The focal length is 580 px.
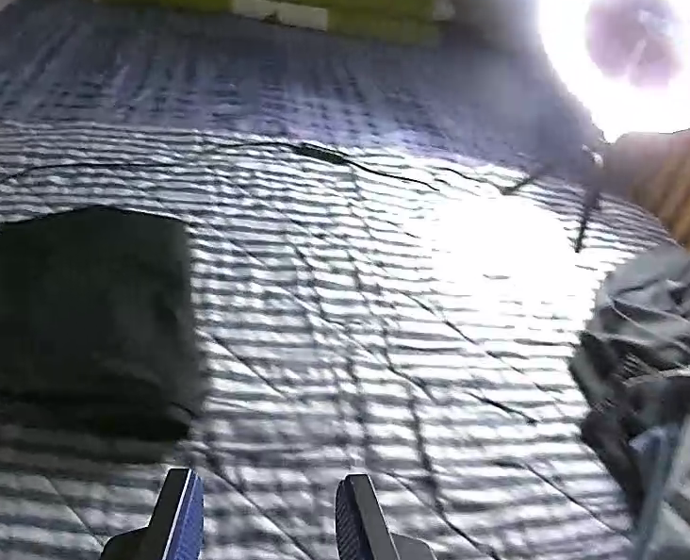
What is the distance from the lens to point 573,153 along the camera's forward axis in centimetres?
109.1

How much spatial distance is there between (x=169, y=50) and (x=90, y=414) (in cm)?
85.6

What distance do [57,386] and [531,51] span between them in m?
1.613

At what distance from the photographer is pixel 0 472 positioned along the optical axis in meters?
0.362

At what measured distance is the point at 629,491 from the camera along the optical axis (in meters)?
0.500

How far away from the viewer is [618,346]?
598 millimetres

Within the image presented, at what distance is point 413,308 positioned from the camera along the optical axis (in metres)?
0.613

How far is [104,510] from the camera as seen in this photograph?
368 millimetres

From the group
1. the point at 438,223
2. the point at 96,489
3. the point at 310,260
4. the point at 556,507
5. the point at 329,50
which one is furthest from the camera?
the point at 329,50

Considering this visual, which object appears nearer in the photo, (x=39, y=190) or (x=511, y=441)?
(x=511, y=441)

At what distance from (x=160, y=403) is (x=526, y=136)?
3.019 feet

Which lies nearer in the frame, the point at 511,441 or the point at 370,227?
the point at 511,441

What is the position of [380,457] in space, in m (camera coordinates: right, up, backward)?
(0.031, -0.145, -0.465)

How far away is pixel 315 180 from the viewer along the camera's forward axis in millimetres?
757

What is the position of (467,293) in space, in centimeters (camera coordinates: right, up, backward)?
(14.0, -1.4, -65.8)

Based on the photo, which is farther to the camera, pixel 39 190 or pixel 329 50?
pixel 329 50

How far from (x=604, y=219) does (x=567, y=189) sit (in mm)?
82

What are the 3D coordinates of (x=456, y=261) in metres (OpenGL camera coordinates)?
(0.135, 0.023, -0.699)

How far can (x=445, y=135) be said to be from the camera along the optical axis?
3.253 feet

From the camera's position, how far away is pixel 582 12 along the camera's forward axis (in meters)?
0.677

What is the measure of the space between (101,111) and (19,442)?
57.5 cm

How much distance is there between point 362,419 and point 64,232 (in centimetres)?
33.9

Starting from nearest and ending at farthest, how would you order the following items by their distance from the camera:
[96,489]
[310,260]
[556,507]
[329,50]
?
[96,489], [556,507], [310,260], [329,50]
